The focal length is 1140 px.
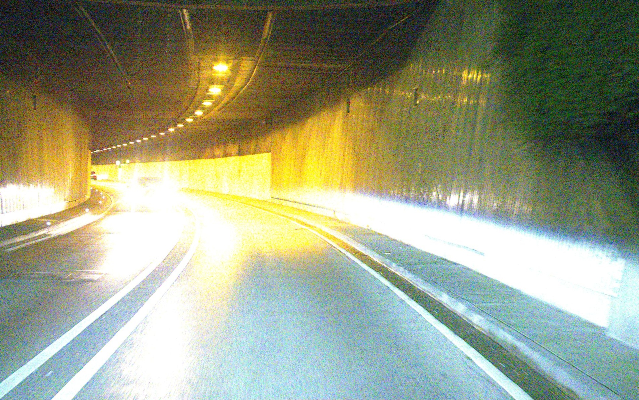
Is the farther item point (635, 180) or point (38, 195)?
point (38, 195)

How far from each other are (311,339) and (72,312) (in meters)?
3.23

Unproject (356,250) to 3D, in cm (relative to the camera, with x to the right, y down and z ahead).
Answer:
(84, 117, 2451)

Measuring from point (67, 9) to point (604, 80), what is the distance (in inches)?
712

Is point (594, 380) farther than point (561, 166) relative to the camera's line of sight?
No

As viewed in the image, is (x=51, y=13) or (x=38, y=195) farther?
(x=38, y=195)

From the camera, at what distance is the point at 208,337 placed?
11032mm

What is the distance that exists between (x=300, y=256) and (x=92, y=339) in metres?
12.0

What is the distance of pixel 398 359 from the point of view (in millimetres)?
9790

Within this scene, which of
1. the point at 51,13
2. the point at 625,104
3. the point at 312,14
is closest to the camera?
the point at 625,104

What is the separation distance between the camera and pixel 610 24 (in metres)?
9.06

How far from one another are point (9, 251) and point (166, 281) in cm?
658

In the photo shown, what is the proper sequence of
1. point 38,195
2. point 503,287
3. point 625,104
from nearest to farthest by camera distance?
point 625,104, point 503,287, point 38,195

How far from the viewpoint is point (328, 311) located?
44.0 feet

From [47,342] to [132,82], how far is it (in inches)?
1202

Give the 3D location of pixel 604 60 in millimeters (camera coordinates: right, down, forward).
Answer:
(2307, -1075, 9149)

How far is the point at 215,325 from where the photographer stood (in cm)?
1199

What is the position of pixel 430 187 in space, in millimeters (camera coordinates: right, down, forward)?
(2171, -171, 21972)

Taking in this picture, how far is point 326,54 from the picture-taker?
102 feet

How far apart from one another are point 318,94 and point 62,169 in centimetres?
1159

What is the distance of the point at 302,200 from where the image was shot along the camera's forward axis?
50.8 metres

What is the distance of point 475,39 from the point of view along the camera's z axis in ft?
59.2

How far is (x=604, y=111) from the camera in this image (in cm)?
907
